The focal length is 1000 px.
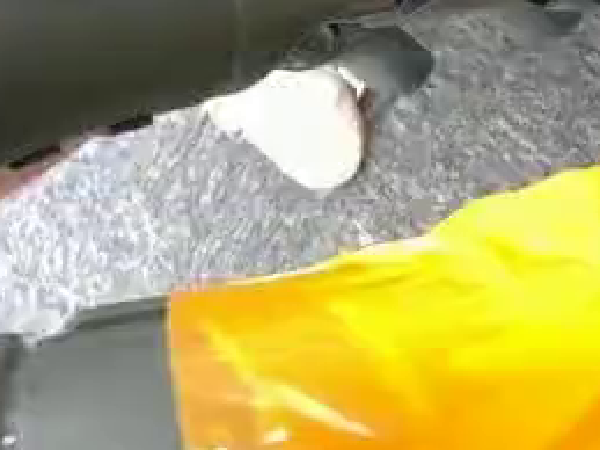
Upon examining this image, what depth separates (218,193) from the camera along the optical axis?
110.0 cm

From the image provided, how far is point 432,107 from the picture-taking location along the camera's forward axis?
0.899 metres

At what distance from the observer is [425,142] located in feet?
2.945

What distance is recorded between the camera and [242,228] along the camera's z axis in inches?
41.62

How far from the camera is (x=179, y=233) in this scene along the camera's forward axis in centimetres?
113.6

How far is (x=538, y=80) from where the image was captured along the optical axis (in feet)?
2.673

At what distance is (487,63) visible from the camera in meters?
0.859

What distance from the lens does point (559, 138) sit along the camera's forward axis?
31.00 inches
